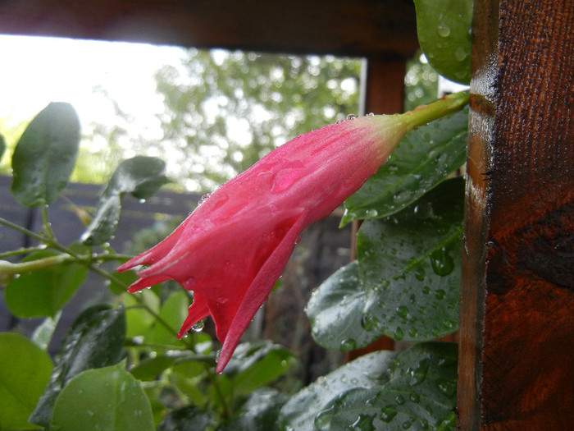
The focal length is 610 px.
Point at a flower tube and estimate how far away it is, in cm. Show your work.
Position in the image: (271, 217)
Opposite edges: (130, 291), (465, 94)
Apparent size = √((465 − 130)² + (291 − 94)²) = 389 px
Real size ≈ 6.5 cm
Depth = focal length × real size / apparent size = 610 × 6.5 / 389 = 10.2 cm
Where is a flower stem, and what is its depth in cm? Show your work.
Position in the image: (435, 109)
Opposite edges: (406, 121), (468, 97)
Apparent size = √((468 − 406)² + (121 − 97)²) = 66 px
Real size ≈ 1.4 cm
Depth = focal length × real size / apparent size = 610 × 1.4 / 66 = 12.9 cm
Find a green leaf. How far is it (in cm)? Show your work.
Position in the image: (397, 277)
Opposite edges: (328, 347), (462, 181)
Apparent size = √((462 − 328)² + (347 − 181)²) = 213 px
Real size ≈ 4.8 cm
Depth = focal length × real size / apparent size = 610 × 4.8 / 213 = 13.7 cm
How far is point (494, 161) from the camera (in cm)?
10.1
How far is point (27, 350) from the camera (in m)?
0.17
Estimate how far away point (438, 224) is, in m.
0.14
